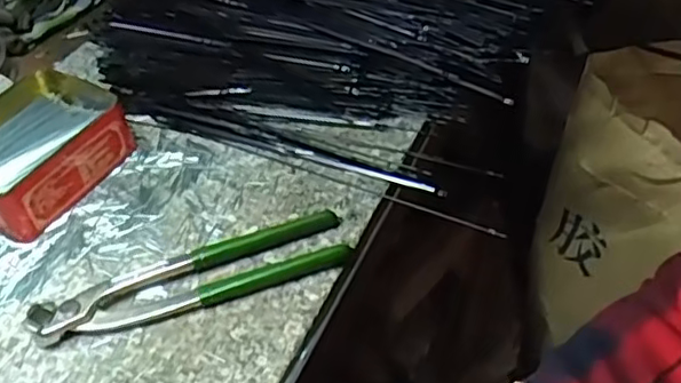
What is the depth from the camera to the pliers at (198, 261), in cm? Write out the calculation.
Opposite edges: (24, 322), (340, 224)
True size across the view: about 21.2 cm
Size in the image = sqrt((340 - 24)^2 + (322 - 224)^2) = 331 px
Focal length: about 690 px
Distance from the camera = focal length * true size / size in the image = 690 * 21.2 / 331 = 44.2 cm
